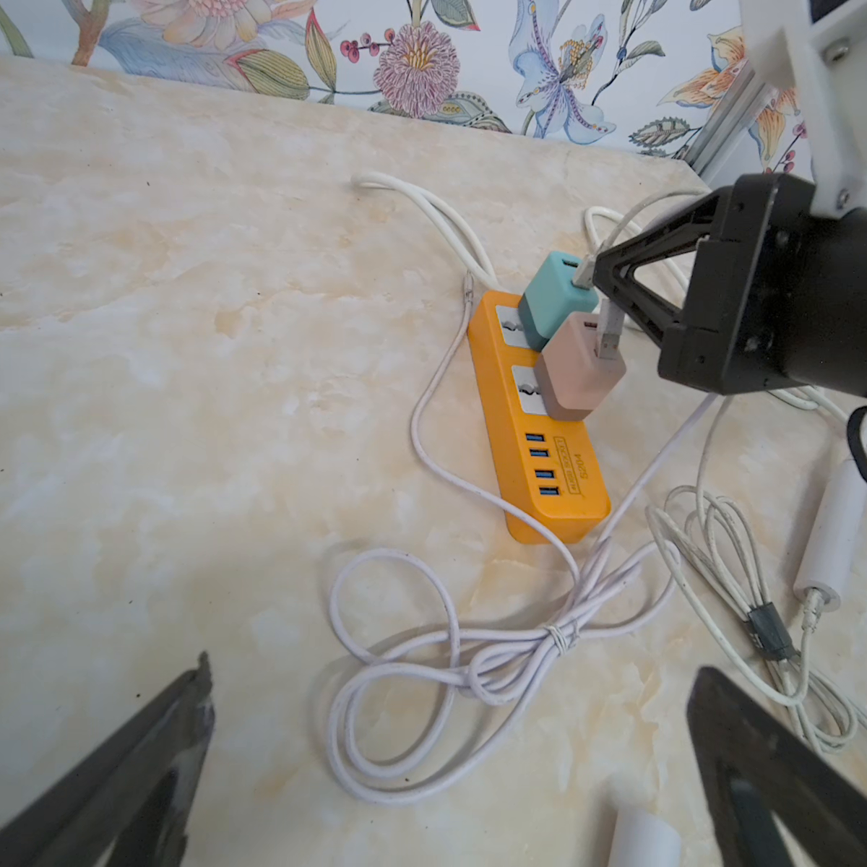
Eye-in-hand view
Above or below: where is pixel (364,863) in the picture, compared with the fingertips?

Below.

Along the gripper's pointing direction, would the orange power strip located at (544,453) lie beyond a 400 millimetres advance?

Nope.

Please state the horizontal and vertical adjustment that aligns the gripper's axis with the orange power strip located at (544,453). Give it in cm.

right 5.0, then down 4.7

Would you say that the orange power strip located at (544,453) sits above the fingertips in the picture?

Yep.

